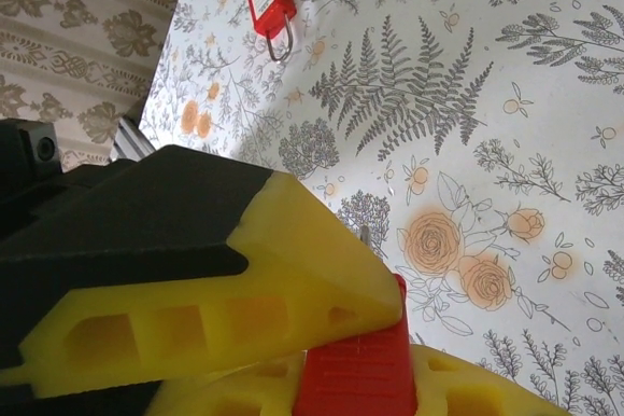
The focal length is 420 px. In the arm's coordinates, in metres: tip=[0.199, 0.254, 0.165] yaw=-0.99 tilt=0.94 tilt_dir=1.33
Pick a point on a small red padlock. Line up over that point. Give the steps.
Small red padlock: at (271, 1)
Spot straight below the gripper: (563, 327)
Error right in the image ≈ -0.201 m
Error up in the image ≈ 0.270 m
Image right, in the arm's axes = (cos(yaw), sin(yaw)) = (cos(-0.99), sin(-0.99)) = (0.549, -0.836)
Image up, in the arm's axes = (-sin(yaw), cos(yaw)) = (0.836, 0.549)
Move = error right × image right + error up × image up = -0.201 × (0.549, -0.836) + 0.270 × (0.836, 0.549) = (0.115, 0.316) m
Target = tip + move = (0.199, 0.254) + (0.115, 0.316) = (0.314, 0.570) m
Length of the move = √(0.115² + 0.316²) = 0.336 m
Already lined up (within 0.02 m)? 0.336 ≥ 0.02, so no
